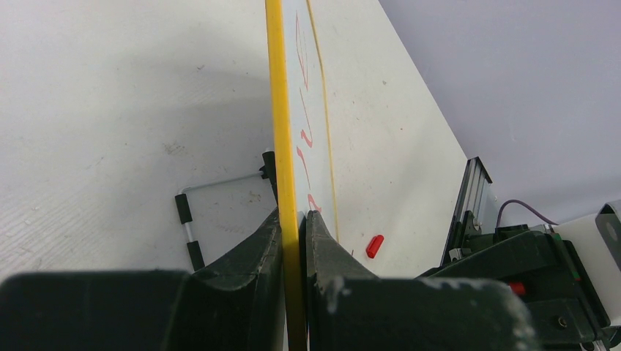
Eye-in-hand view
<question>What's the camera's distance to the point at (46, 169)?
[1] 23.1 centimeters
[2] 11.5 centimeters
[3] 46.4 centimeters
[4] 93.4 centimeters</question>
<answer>[1]</answer>
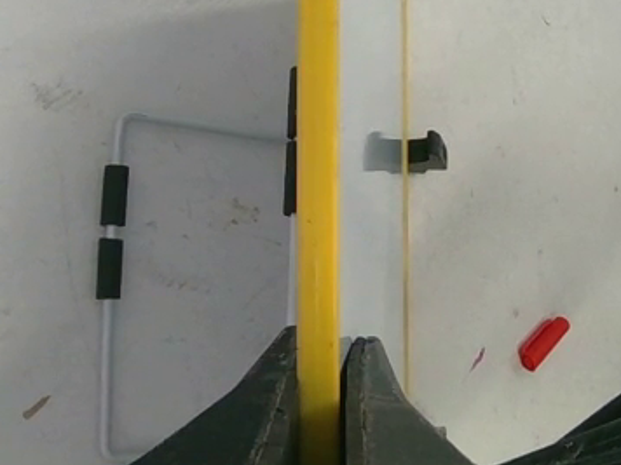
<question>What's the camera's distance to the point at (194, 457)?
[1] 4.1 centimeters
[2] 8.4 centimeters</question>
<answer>[2]</answer>
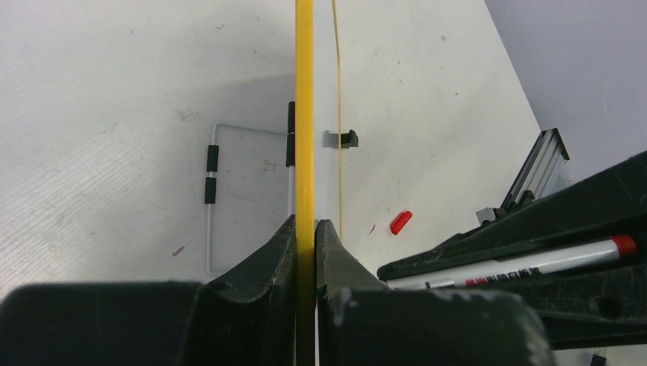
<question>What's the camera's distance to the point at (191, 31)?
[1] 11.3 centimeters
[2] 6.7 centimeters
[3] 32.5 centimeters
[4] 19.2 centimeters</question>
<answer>[3]</answer>
